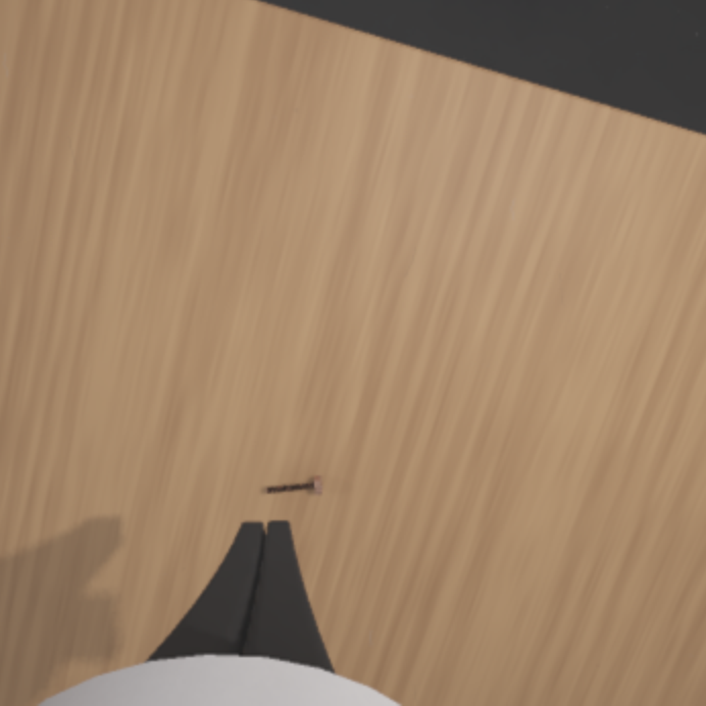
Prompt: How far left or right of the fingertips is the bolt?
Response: Right: 0.008 m.

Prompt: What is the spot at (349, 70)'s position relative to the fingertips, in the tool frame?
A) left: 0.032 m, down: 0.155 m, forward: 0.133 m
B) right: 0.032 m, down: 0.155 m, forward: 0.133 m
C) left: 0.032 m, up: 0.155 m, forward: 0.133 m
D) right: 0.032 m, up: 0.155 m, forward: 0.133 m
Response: D) right: 0.032 m, up: 0.155 m, forward: 0.133 m

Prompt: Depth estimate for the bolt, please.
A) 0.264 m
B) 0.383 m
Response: A) 0.264 m

